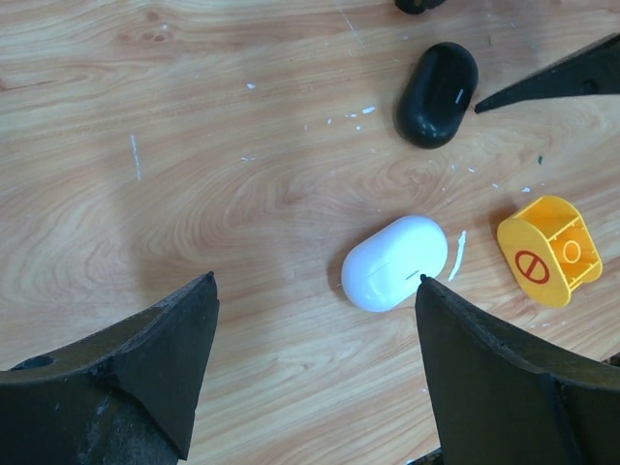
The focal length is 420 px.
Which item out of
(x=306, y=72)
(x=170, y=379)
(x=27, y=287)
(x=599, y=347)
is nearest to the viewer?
(x=170, y=379)

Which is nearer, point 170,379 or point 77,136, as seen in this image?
point 170,379

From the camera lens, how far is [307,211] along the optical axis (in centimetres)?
23.5

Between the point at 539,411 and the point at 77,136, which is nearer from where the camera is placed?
the point at 539,411

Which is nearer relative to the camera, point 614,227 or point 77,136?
point 77,136

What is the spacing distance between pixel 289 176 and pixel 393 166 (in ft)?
0.215

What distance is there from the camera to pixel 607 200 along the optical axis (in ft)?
0.998

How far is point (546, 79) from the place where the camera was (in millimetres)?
201

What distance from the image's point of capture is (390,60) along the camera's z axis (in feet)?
0.832

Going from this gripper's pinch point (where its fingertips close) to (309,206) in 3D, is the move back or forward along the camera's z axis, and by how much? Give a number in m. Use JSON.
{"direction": "forward", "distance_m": 0.086}

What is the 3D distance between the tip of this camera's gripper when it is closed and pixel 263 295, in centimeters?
8.2

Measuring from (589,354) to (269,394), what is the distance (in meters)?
0.233

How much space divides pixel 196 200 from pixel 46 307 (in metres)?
0.085

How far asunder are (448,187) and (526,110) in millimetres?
86

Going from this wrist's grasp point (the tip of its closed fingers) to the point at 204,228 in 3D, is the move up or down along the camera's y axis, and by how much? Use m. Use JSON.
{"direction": "up", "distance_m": 0.021}

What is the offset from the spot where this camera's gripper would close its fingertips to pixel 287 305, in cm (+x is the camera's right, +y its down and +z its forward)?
(-1.5, 2.1, 8.0)

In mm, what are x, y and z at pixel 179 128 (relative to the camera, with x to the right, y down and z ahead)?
(-67, -53, 216)

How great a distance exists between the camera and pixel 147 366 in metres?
0.088

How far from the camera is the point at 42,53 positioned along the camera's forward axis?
199 mm

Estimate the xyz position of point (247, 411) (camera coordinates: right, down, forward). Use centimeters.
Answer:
(-3.3, 9.5, 22.1)

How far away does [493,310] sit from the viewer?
0.885 ft

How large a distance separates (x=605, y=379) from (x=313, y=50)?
21.9cm

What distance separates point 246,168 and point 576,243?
19.7cm

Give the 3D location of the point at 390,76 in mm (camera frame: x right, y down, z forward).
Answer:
(49, -95, 253)

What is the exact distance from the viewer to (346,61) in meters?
0.245

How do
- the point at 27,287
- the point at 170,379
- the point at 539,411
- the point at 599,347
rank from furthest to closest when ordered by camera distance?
the point at 599,347 → the point at 27,287 → the point at 170,379 → the point at 539,411

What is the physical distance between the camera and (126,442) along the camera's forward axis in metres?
0.080
